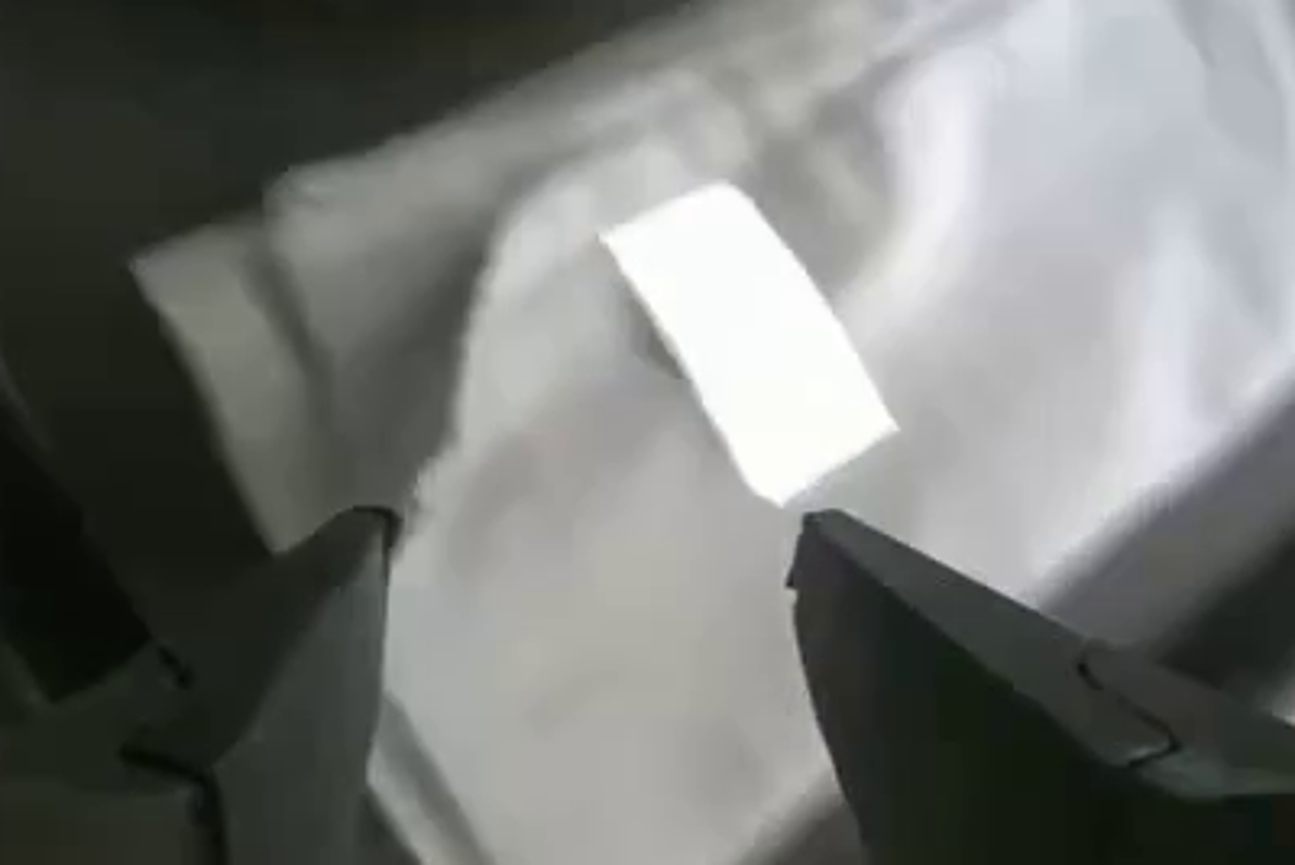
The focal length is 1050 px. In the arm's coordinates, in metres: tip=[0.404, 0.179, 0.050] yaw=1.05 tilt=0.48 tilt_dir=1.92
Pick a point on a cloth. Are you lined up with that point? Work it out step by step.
Cloth: at (594, 539)
Spot straight below the gripper: (482, 513)
Gap right in the image: about 0.018 m
Gap up in the image: about -0.006 m
Image right, in the arm's axes = (cos(yaw), sin(yaw)) = (cos(1.05), sin(1.05)) = (0.498, 0.867)
Image up, in the arm's axes = (-sin(yaw), cos(yaw)) = (-0.867, 0.498)
Move = gap right * image right + gap up * image up = 0.018 * (0.498, 0.867) + (-0.006) * (-0.867, 0.498) = (0.014, 0.013) m
New position = tip + move = (0.404, 0.179) + (0.014, 0.013) = (0.418, 0.192) m
Length of the move = sqrt(0.014^2 + 0.013^2) = 0.019 m
Lined up (within 0.02 m)? 0.019 < 0.02, so yes
